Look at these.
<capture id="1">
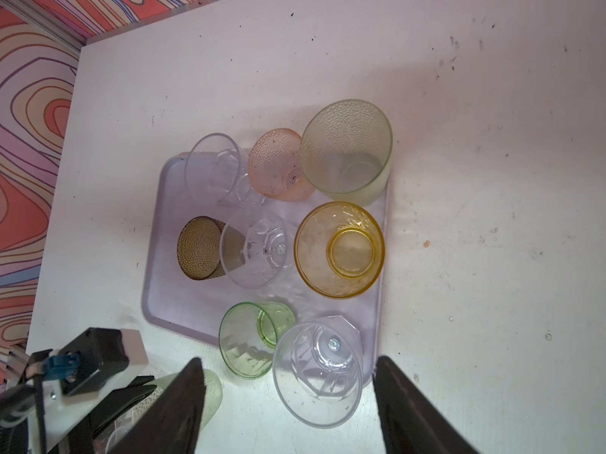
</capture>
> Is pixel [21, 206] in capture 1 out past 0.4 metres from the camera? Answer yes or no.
Yes
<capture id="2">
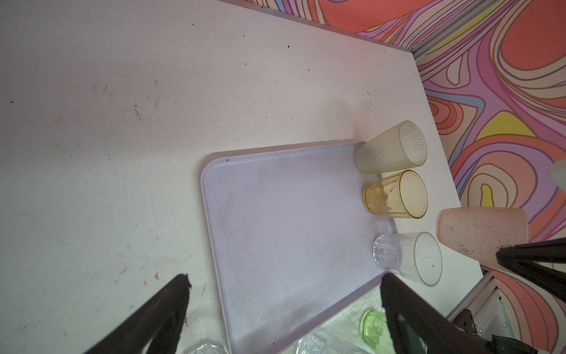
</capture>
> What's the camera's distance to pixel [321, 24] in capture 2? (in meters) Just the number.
0.490
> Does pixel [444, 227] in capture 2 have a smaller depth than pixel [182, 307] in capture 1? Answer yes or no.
Yes
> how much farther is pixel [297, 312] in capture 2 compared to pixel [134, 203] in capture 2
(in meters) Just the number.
0.064
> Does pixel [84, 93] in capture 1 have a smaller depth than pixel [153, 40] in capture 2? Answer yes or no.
No
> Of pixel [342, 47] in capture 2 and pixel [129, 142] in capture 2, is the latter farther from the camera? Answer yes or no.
No
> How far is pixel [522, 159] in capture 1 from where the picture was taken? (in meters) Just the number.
0.276
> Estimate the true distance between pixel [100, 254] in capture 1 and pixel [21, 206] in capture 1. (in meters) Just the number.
0.289
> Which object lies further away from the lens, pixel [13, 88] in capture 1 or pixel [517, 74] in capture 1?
pixel [13, 88] in capture 1
